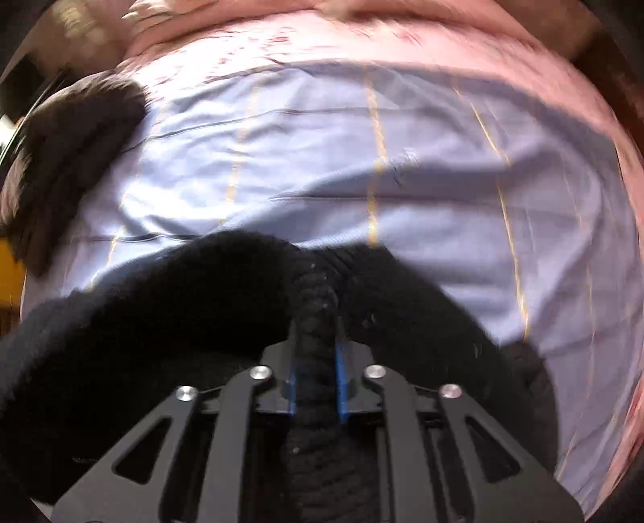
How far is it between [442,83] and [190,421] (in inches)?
16.51

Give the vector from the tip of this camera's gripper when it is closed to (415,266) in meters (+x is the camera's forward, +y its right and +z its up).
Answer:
(0.058, 0.077, 0.034)

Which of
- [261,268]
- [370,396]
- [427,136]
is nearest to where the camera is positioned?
[370,396]

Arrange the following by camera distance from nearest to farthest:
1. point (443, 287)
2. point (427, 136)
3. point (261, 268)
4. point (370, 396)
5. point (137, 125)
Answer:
1. point (370, 396)
2. point (261, 268)
3. point (443, 287)
4. point (427, 136)
5. point (137, 125)

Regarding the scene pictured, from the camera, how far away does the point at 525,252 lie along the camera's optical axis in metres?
0.180

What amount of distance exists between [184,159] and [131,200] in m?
0.084

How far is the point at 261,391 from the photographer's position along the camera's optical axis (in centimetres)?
7.3

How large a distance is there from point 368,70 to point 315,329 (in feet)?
1.133

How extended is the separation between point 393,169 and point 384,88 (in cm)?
14.1

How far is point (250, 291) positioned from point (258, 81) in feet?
0.999

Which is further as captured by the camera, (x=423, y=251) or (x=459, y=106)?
(x=459, y=106)

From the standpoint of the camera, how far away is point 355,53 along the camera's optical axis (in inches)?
11.13

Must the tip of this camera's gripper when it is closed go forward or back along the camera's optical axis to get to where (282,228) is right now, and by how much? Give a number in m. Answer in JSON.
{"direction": "forward", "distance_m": 0.072}

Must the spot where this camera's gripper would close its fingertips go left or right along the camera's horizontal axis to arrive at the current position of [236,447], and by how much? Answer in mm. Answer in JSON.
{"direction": "left", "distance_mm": 22}

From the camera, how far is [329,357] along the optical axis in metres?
0.098

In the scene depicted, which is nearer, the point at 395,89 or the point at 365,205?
the point at 365,205

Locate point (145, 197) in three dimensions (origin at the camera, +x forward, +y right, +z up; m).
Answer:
(0.227, -0.199, 0.075)

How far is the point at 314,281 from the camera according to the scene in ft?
0.413

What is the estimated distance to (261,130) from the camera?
238mm

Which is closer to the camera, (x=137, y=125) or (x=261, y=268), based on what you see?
(x=261, y=268)

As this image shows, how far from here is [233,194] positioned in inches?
8.50

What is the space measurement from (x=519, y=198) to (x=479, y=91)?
0.631ft

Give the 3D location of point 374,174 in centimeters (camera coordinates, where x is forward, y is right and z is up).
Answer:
(21.1, 5.1, 8.0)

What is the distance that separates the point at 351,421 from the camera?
0.215 feet

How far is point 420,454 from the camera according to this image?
0.141ft

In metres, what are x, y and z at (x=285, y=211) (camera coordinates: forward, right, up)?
(0.205, -0.028, 0.043)

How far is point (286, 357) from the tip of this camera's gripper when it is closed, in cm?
4.3
